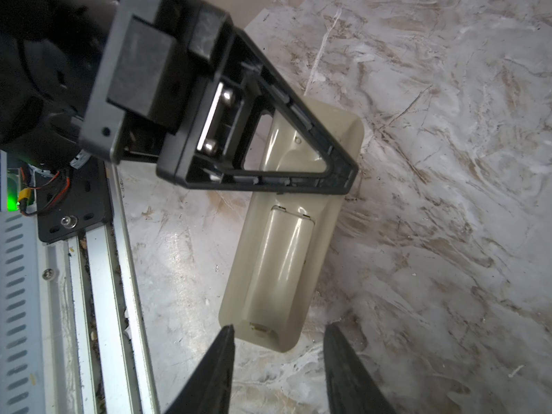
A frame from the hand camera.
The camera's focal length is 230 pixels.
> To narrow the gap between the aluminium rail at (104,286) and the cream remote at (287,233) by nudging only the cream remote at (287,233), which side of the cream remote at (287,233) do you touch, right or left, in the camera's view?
right
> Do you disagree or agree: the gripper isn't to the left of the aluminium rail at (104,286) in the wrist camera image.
agree
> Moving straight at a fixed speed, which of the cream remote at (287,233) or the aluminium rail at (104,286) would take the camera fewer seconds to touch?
the cream remote
